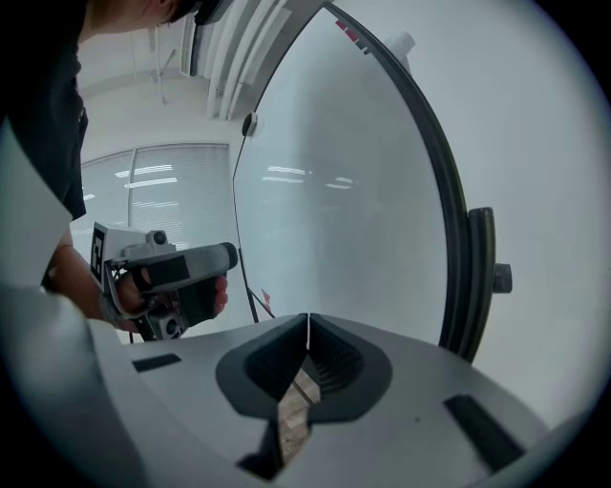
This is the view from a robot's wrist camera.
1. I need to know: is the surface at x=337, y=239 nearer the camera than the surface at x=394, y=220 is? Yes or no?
no
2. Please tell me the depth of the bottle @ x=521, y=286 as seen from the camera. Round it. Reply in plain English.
I don't see any bottle in this image.
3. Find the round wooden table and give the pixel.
I can't tell, because I don't see any round wooden table.
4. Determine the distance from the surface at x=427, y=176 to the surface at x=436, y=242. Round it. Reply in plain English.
Estimated: 6 centimeters.
